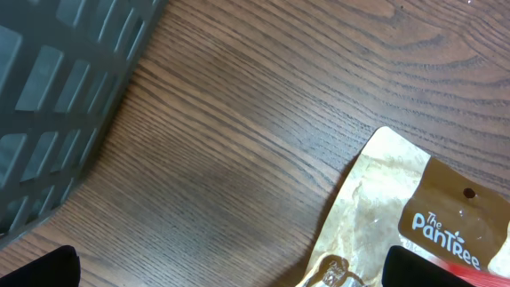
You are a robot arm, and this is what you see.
Tell me which way, left or right, the TCP should go for the packet.
right
Along the approach direction, how far is the packet past the fingertips?
about 0.094 m
